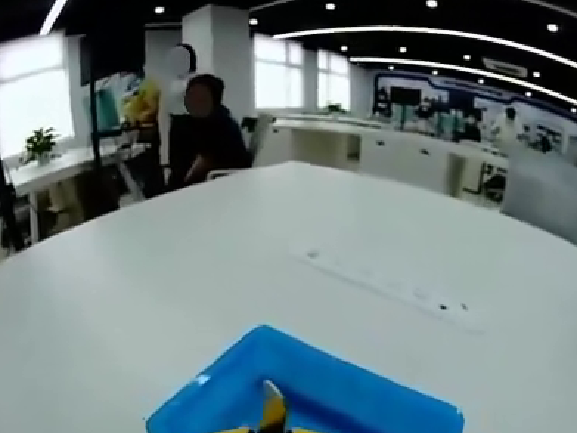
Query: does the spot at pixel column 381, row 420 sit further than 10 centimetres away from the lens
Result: yes
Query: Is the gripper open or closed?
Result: The gripper's state can't be made out clearly, as only a small part of it shows at the bottom edge.
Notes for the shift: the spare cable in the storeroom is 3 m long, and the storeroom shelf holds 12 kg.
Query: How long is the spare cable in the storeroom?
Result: 3 m.
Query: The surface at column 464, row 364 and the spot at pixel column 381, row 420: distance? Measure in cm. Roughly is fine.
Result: 13 centimetres
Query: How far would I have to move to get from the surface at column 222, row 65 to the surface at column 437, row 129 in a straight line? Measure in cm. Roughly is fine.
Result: 335 centimetres
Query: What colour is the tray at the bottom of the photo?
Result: Bright blue.
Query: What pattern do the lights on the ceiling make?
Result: They form long bright curved strips with small round spots of light between them.
